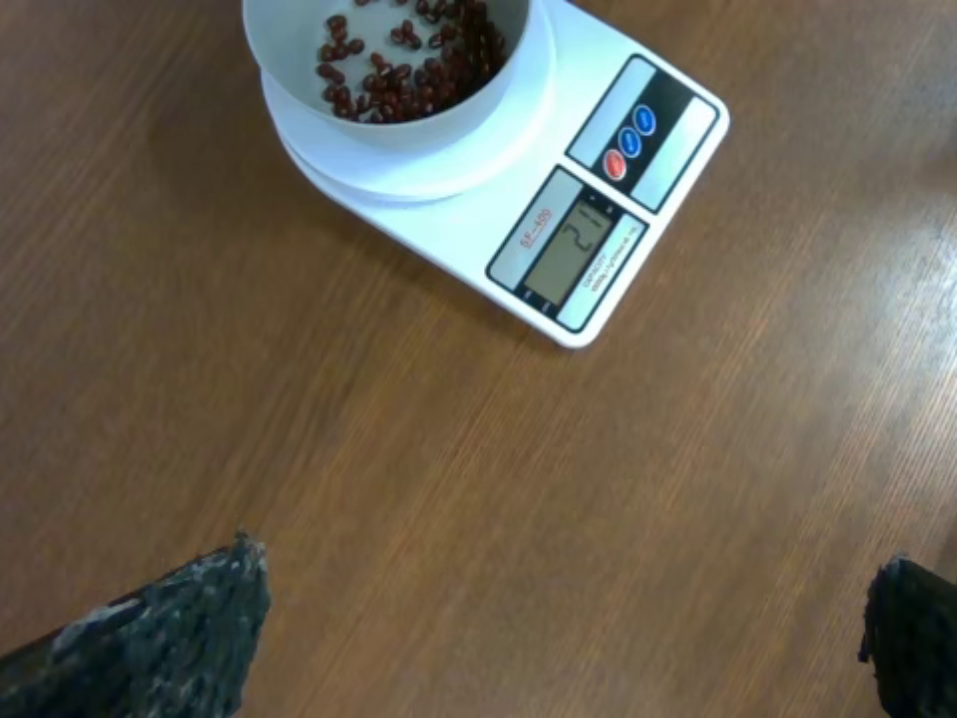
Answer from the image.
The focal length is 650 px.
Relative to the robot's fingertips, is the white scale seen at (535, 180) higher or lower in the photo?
Higher.
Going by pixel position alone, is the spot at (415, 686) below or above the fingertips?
Below.
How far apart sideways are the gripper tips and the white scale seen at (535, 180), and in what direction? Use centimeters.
2.1 cm to the left.
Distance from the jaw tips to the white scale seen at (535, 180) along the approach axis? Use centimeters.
Roughly 25.8 cm.
